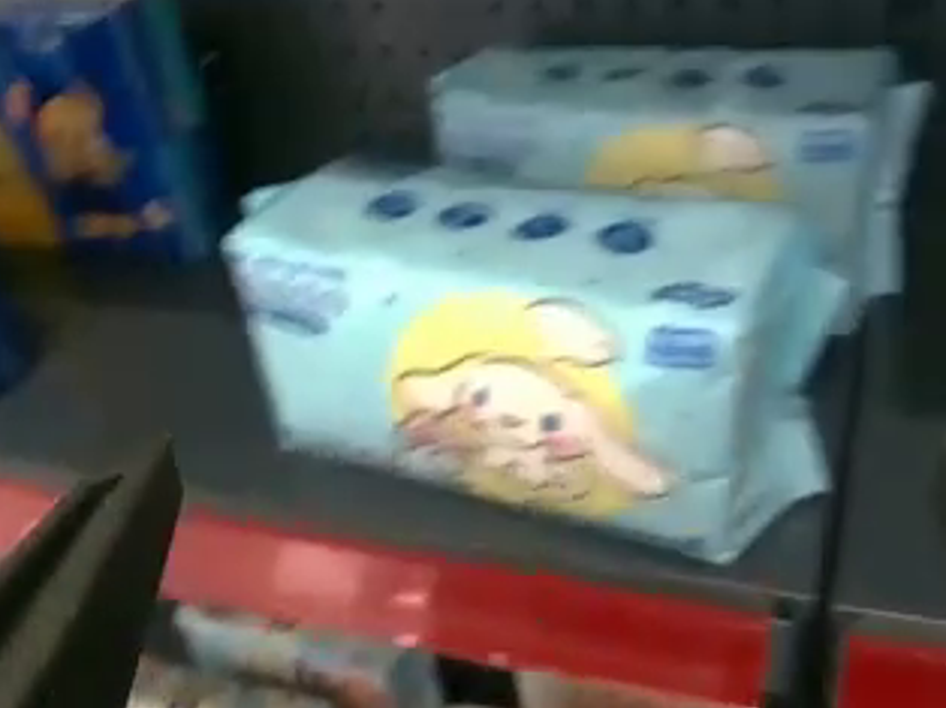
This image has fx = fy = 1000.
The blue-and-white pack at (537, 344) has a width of 11 cm.
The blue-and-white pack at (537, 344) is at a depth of 33 cm.
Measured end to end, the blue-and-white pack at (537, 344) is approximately 21 cm.
